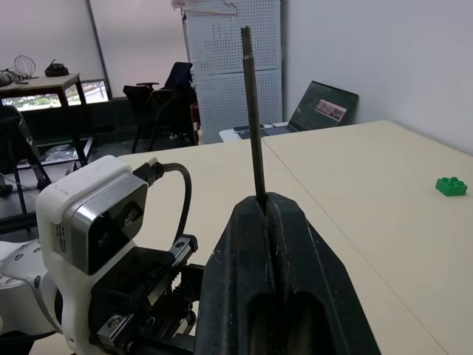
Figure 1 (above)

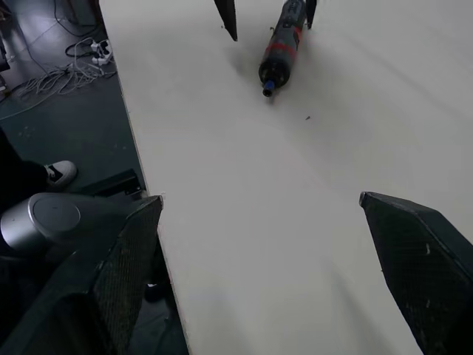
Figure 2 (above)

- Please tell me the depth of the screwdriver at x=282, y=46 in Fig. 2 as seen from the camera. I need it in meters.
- 0.296 m
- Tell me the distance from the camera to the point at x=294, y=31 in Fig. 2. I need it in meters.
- 0.315 m
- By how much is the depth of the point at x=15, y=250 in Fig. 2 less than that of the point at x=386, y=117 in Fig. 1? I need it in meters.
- 0.494 m
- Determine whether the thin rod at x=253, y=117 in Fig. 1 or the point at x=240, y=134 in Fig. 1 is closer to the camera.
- The thin rod at x=253, y=117 in Fig. 1
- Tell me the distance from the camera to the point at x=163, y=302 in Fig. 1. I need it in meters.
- 0.170 m
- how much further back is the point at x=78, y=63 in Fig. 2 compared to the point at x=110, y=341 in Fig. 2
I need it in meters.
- 1.418 m
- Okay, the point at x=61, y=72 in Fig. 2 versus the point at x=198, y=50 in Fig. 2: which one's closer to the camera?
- The point at x=198, y=50 in Fig. 2
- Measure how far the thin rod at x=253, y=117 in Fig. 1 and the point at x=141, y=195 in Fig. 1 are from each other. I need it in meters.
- 0.089 m
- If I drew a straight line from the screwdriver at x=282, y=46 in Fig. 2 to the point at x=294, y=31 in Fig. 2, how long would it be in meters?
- 0.036 m
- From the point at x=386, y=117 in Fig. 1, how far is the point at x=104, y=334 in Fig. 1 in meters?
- 0.866 m
